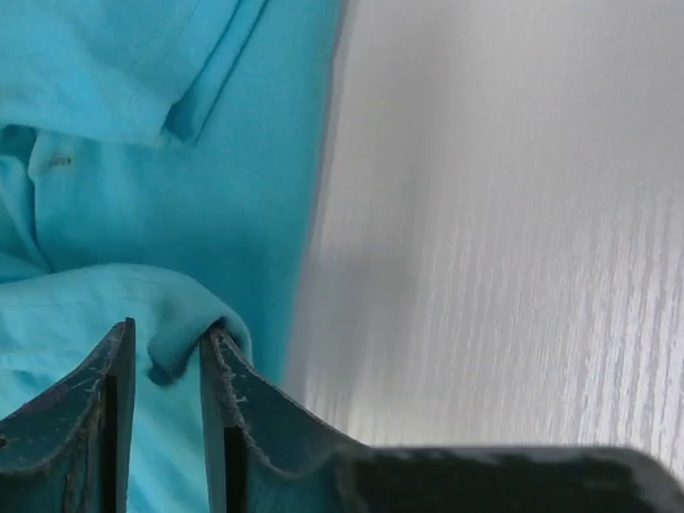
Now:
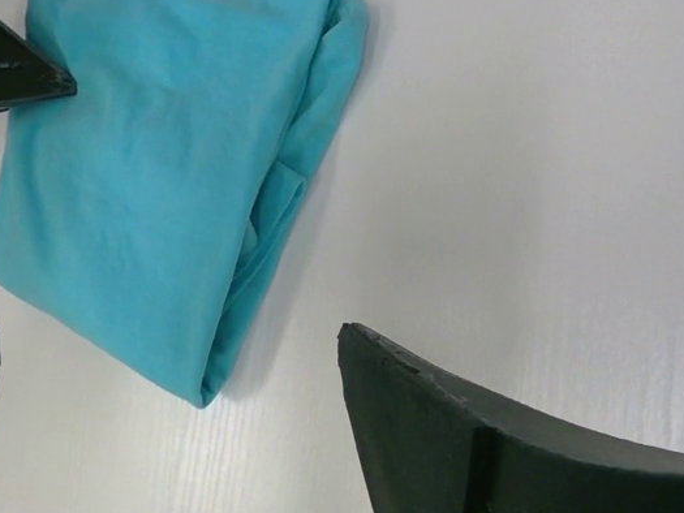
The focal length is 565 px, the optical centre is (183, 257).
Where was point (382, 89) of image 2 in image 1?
[496, 211]
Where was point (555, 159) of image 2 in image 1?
out of view
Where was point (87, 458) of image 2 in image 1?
out of view
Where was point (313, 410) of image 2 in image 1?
out of view
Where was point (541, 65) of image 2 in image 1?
out of view
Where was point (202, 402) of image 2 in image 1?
out of view
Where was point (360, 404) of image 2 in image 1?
on the gripper
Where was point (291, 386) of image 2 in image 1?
out of view
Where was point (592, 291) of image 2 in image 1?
out of view
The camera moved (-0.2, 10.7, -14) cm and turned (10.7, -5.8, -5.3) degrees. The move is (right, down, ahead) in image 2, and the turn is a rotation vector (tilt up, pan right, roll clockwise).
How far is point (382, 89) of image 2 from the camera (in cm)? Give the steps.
Match in image 1: (496, 211)
Lens distortion: small
Corrected for the turn = (496, 211) rotated by (-10.7, 5.8, 5.3) degrees = (576, 351)
Shift in y = 351 - 89 = 262 px
Pixels from centre = 351 - 257 = 94 px
Depth = (focal length * move down - pixels from centre * move ahead) / shift = (565 * 10.7 - 94 * (-14)) / 262 = (6045.5 - (-1316)) / 262 = 7361.5 / 262 = 28.1 cm
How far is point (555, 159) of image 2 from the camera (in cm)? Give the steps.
Match in image 1: out of view, so can't triangulate
Estimated depth ~ 23.3 cm
